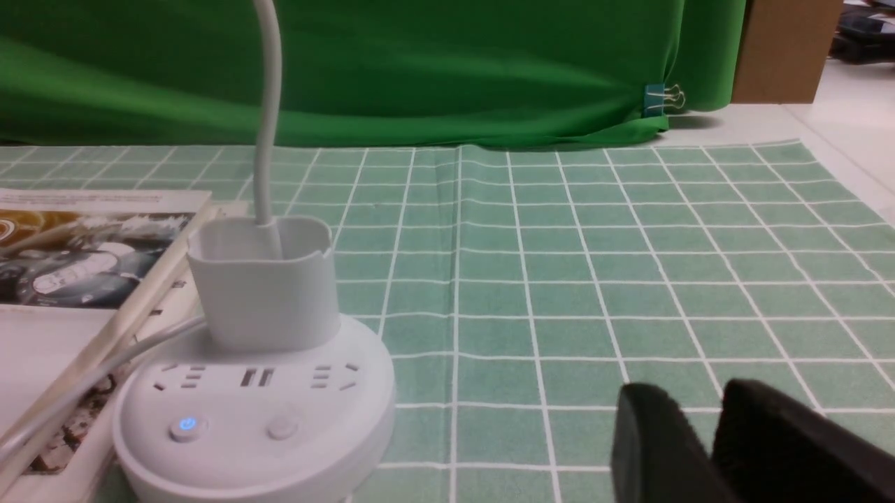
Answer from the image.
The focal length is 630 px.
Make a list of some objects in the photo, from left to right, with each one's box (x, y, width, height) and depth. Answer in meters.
1. green cloth: [0, 0, 745, 148], 0.638 m
2. green cloth: [0, 142, 895, 361], 0.432 m
3. white power strip: [113, 316, 281, 187], 0.294 m
4. brown cardboard box: [731, 0, 112, 103], 0.696 m

